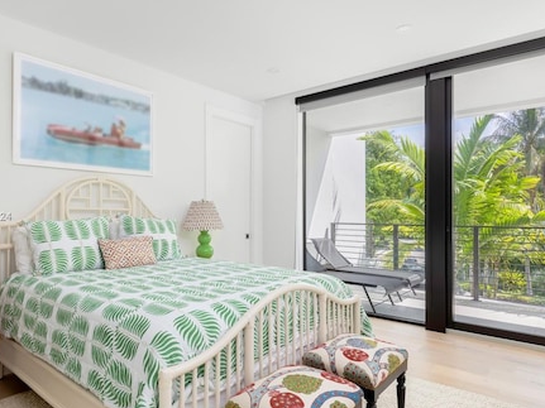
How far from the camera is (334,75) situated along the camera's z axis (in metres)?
4.03

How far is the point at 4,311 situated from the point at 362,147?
3848 mm

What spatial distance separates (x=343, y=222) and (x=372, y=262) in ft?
1.95

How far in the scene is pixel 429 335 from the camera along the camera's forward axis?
11.7ft

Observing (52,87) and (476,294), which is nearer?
(52,87)

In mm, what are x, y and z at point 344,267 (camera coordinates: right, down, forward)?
(855, 761, 4567)

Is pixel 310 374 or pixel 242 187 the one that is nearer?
pixel 310 374

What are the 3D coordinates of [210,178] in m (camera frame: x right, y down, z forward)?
(-0.72, -0.29, 4.33)

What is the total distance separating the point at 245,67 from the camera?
3.79 m

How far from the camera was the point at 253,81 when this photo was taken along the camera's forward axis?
4.19 m

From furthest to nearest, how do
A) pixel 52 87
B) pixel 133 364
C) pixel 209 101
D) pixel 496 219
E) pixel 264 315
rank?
pixel 209 101, pixel 496 219, pixel 52 87, pixel 264 315, pixel 133 364

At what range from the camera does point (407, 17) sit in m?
2.87

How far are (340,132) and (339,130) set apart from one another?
0.9 inches

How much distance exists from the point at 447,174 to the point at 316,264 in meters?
1.81

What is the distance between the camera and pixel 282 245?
476 cm

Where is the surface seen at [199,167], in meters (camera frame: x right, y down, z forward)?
(-0.82, -0.40, 4.18)

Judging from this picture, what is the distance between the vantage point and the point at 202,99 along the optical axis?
4.26 m

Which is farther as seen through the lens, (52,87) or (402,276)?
(402,276)

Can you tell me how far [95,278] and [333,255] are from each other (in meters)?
2.99

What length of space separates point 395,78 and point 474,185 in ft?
4.31

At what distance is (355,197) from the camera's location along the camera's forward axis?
4.64 metres

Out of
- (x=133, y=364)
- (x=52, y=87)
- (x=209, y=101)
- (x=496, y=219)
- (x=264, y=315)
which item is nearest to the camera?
(x=133, y=364)

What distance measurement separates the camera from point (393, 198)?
4.32m
